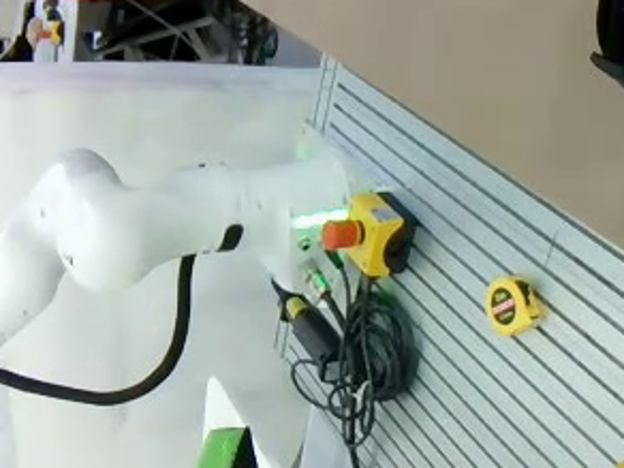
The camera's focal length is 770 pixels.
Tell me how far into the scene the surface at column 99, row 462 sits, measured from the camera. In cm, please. Maybe 222.7 cm.
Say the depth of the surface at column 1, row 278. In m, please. About 0.893 m from the camera.
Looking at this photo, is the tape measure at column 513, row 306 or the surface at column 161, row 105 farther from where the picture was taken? The surface at column 161, row 105, it's more distant.
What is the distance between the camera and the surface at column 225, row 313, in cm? 227.9 cm or so.
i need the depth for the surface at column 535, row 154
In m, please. 0.548 m.
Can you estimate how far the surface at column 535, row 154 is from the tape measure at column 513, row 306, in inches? I'd say 10.0 in.
